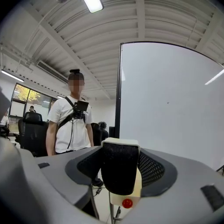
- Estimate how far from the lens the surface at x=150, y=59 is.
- That's 254 millimetres.
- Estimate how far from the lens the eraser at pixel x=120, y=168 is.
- That's 87 millimetres.
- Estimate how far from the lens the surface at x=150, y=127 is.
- That's 211 millimetres.
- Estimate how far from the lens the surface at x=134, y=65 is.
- That's 276 millimetres.
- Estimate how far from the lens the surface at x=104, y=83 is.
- That's 2918 millimetres.
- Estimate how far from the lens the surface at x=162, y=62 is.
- That's 231 millimetres.
